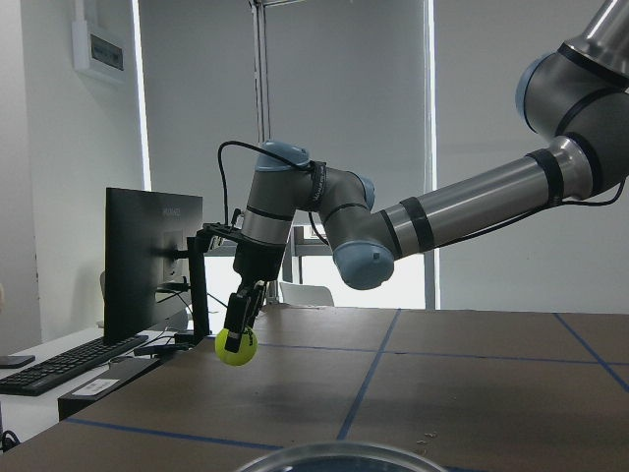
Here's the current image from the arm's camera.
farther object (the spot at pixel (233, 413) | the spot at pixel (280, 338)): The spot at pixel (280, 338).
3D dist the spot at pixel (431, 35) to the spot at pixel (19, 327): 96 in.
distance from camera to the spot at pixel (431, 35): 92 in.
